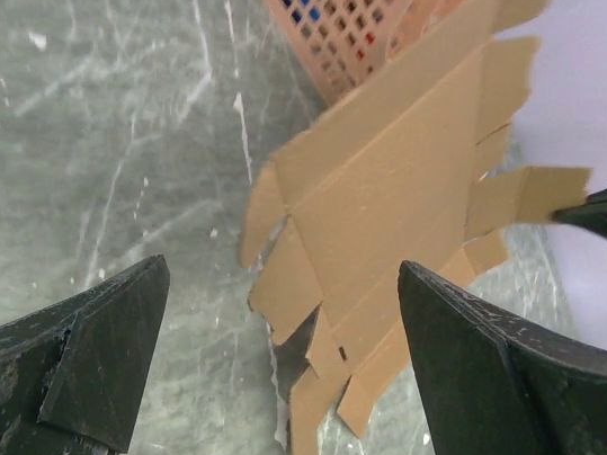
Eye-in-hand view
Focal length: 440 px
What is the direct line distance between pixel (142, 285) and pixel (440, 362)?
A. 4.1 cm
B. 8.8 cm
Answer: B
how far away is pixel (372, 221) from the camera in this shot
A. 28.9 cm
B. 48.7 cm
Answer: A
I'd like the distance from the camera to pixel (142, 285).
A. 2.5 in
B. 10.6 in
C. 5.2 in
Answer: C
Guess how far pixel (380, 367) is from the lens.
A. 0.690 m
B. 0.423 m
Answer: B
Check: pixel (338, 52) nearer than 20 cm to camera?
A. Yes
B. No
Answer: B
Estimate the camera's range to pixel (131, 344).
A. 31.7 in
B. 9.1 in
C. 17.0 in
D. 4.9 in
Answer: D
